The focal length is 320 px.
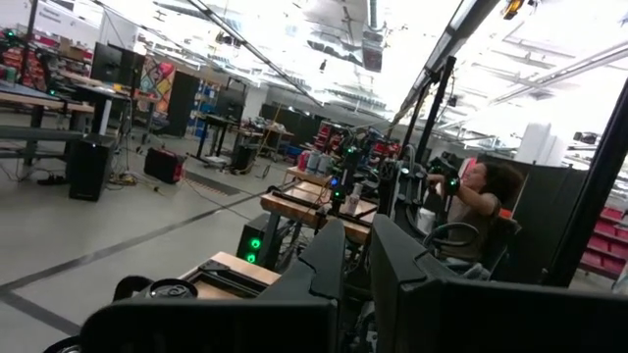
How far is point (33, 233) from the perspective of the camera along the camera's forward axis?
235.4 cm

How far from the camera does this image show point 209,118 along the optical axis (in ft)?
17.599

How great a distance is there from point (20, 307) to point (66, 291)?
0.223 meters

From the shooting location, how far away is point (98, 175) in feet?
10.546

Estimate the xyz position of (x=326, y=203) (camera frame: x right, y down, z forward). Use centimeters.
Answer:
(6.5, 15.3, 201.1)

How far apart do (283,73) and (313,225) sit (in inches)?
158.07

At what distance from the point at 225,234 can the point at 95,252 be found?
3.993 ft

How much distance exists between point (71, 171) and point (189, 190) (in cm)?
143.6

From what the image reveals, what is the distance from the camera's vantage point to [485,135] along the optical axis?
15.452 ft

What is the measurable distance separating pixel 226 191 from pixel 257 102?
1.752 m

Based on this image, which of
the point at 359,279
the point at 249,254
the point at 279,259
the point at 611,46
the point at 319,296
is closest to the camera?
the point at 319,296

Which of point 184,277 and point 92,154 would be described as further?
point 92,154

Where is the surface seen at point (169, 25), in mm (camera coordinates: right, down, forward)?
(-2371, -2493, 5094)

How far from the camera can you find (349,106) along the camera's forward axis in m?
5.275

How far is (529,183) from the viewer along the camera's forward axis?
358.4 centimetres

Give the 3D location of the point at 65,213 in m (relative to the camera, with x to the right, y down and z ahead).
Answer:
(-2.234, 0.304, 2.801)

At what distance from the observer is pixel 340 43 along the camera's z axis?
494.4cm

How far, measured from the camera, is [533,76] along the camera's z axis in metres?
3.870

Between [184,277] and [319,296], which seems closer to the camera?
[319,296]

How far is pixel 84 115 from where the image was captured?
11.459ft

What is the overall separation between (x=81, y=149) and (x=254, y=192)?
7.960 feet

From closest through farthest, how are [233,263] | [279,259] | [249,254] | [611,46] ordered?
[233,263] → [249,254] → [279,259] → [611,46]

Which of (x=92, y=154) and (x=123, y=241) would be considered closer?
(x=123, y=241)
